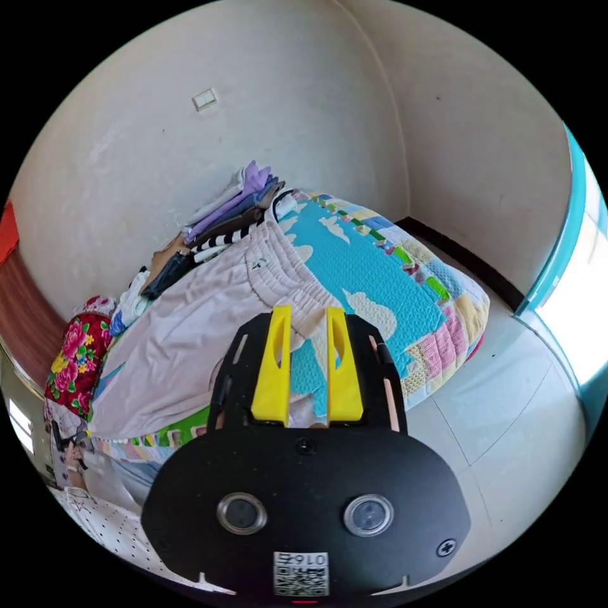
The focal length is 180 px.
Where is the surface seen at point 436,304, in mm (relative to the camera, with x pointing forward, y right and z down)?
(174, 150, -4)

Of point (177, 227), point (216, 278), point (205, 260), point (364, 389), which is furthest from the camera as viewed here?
point (177, 227)

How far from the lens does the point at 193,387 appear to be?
0.193 metres

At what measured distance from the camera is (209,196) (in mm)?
665

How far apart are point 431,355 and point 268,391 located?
0.190 metres

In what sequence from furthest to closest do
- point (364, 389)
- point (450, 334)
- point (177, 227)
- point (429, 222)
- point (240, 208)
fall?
point (429, 222) → point (177, 227) → point (240, 208) → point (450, 334) → point (364, 389)

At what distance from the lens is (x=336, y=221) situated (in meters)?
0.355

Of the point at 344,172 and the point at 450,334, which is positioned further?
the point at 344,172

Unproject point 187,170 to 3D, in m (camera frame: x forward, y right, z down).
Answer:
(0.540, -0.533, -0.615)

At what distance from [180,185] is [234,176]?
0.332 metres

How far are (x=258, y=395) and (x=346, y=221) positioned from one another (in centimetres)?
36.3

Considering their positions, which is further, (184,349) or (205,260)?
(205,260)

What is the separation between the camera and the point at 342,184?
0.830 m

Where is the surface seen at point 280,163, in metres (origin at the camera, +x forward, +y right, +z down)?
(0.669, -0.125, -0.682)

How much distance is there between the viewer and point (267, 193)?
0.459 meters

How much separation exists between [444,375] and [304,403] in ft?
0.586

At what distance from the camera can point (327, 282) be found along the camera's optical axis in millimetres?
253

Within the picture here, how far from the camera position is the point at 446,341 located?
173 mm

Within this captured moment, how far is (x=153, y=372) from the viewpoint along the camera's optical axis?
26.4cm

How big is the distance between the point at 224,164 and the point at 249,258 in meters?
0.636

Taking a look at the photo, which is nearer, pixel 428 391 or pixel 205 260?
pixel 428 391

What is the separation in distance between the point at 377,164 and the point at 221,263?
1.020 m

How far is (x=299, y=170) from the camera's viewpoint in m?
0.719
